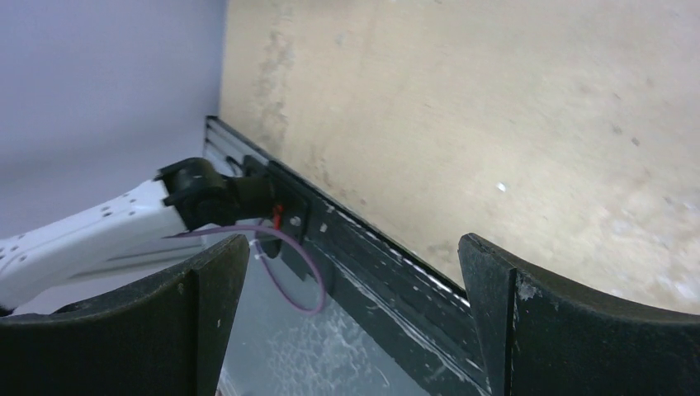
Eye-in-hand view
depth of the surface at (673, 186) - 20.1 cm.
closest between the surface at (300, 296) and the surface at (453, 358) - The surface at (453, 358).
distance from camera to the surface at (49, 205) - 61.3 cm.
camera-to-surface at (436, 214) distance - 32.9 cm.
